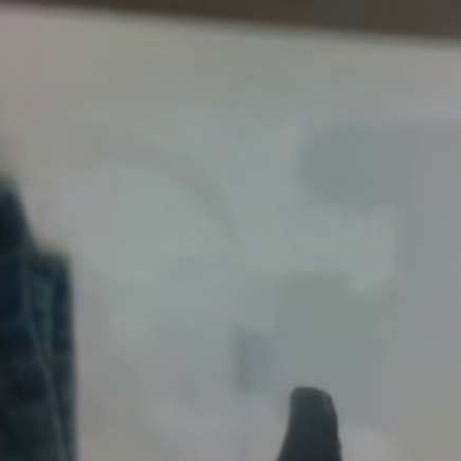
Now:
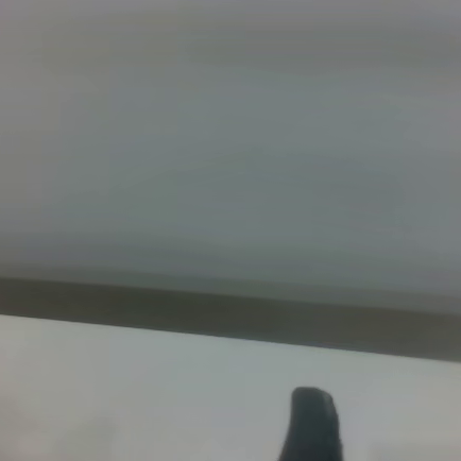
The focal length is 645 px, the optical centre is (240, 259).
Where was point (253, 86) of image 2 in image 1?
out of view
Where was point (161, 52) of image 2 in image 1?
out of view
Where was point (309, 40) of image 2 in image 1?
out of view
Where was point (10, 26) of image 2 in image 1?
out of view
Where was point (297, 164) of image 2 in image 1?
out of view
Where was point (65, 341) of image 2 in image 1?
out of view
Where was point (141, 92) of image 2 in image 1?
out of view
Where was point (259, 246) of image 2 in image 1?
out of view
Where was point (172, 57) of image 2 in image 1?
out of view
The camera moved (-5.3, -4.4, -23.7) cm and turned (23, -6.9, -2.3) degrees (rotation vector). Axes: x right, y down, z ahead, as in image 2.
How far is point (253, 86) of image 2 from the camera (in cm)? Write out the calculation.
In image 1: out of view, so can't triangulate
Depth by eye ≈ 40.6 cm
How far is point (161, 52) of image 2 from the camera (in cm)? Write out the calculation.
In image 1: out of view, so can't triangulate
Depth by eye ≈ 39.2 cm
